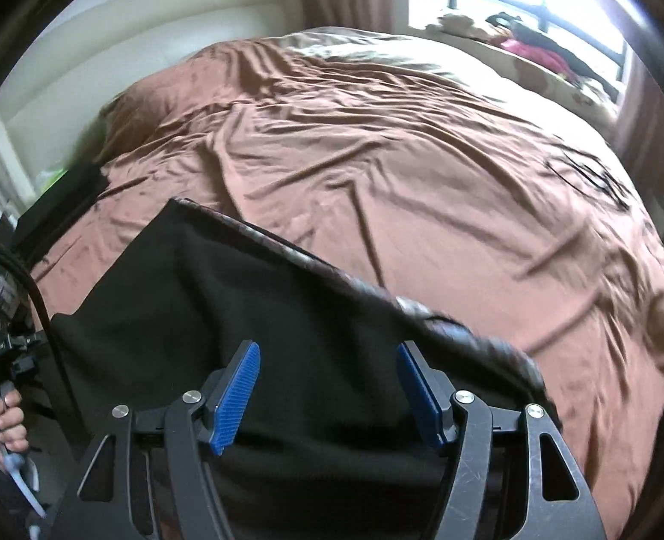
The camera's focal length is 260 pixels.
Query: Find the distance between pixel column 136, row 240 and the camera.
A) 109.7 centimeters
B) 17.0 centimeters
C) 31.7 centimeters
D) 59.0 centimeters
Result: C
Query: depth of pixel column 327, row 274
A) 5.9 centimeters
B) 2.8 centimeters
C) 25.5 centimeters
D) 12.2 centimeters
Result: C
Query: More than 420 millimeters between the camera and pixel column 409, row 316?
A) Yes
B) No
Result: B
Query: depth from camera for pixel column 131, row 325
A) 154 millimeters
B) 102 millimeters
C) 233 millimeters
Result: C
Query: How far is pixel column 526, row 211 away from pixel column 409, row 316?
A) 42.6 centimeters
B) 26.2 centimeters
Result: B
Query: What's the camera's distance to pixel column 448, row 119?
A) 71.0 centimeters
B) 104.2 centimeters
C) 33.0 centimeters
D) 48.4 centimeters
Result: D
